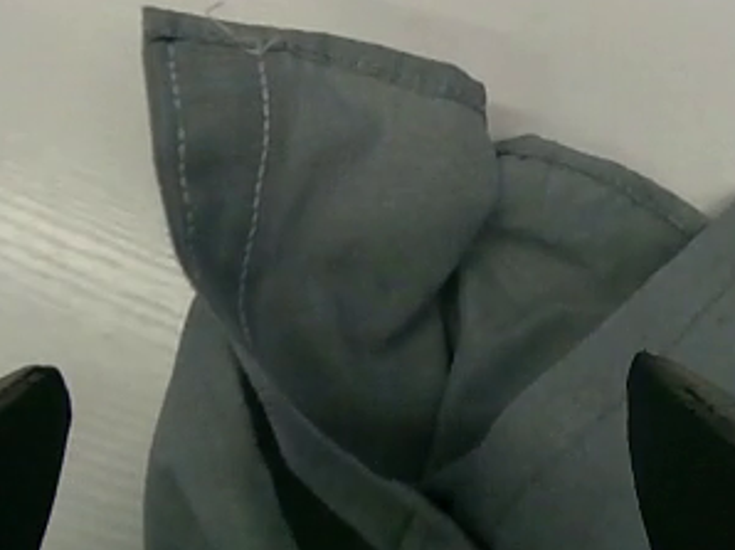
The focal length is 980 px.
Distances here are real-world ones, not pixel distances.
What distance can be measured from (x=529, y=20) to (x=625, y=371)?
0.092 meters

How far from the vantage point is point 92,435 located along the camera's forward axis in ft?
0.829

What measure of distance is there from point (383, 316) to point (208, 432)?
0.047 meters

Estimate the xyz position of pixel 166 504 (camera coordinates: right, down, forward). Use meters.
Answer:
(-0.045, 0.051, 0.220)

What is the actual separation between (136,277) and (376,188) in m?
0.078

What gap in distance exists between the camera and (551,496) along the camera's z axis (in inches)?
8.61

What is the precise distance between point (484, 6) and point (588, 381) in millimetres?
99

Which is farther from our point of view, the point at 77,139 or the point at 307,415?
the point at 77,139

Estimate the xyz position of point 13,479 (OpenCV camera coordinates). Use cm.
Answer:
(-4.6, 2.7, 12.7)

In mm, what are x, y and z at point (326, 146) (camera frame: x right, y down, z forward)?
(-9, -27, 206)

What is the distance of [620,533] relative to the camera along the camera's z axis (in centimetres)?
21.6

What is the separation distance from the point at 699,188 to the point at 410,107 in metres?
0.080

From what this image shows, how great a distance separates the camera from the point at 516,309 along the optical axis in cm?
23.6

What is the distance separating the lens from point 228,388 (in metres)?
0.213

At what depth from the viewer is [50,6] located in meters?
0.262

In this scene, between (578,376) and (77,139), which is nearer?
(578,376)

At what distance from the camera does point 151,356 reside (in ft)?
0.829

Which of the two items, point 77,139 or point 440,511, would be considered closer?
point 440,511

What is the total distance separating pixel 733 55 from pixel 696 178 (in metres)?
0.033

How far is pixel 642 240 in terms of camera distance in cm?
23.8

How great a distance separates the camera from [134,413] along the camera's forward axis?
25.2 centimetres
